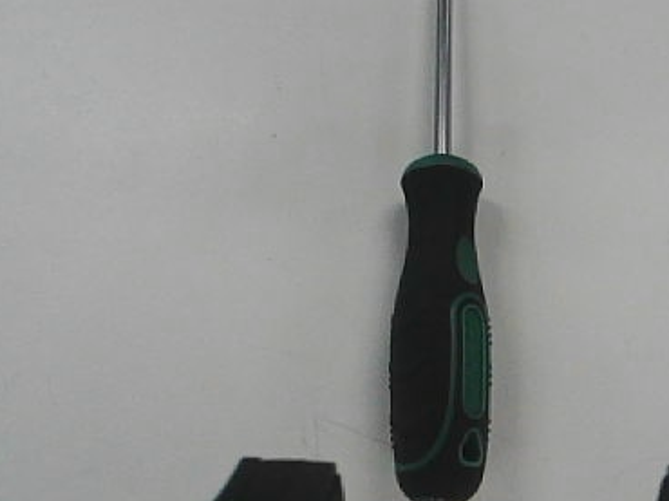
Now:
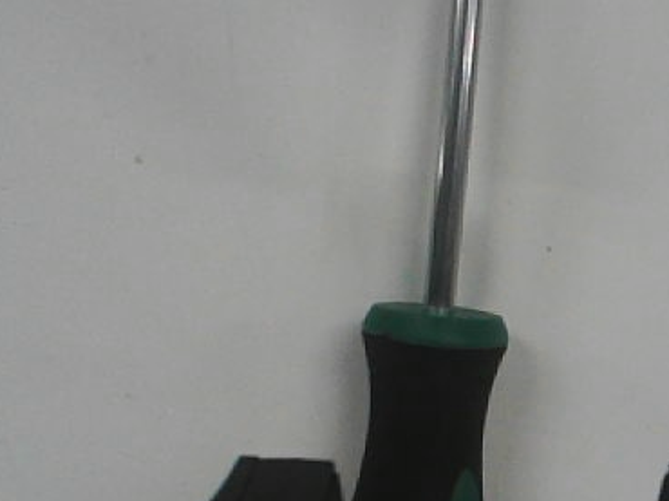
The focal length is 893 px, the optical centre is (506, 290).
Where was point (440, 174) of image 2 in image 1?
[436, 113]
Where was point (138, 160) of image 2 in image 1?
[271, 130]
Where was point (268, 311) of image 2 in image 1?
[345, 199]
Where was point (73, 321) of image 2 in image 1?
[234, 216]
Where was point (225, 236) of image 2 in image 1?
[319, 162]
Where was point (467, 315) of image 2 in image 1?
[459, 158]
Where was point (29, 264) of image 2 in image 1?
[211, 190]
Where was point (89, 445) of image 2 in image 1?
[243, 285]
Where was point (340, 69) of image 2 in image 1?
[378, 74]
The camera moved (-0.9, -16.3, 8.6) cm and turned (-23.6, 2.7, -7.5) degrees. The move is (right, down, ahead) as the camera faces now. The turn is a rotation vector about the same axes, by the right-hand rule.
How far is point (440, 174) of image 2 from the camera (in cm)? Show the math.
Match in image 1: (436, 113)
Lens distortion: small
With the camera's turn undone = (436, 113) rotated by (23.6, -2.7, 7.5) degrees = (431, -345)
Shift in y = -345 - 174 = -519 px
Pixels from centre = -345 - 290 = -635 px
Depth = (focal length × move down - pixels from centre × move ahead) / shift = (893 × (-16.3) - (-635) × 8.6) / (-519) = (-14555.9 - (-5461)) / (-519) = -9094.9 / (-519) = 17.5 cm
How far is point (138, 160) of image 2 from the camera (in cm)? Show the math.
Match in image 1: (271, 130)
Lens distortion: small
With the camera's turn undone = (271, 130) rotated by (23.6, -2.7, 7.5) degrees = (230, -354)
Shift in y = -354 - 160 = -514 px
Pixels from centre = -354 - 290 = -644 px
Depth = (focal length × move down - pixels from centre × move ahead) / shift = (893 × (-16.3) - (-644) × 8.6) / (-514) = (-14555.9 - (-5538.4)) / (-514) = -9017.5 / (-514) = 17.5 cm
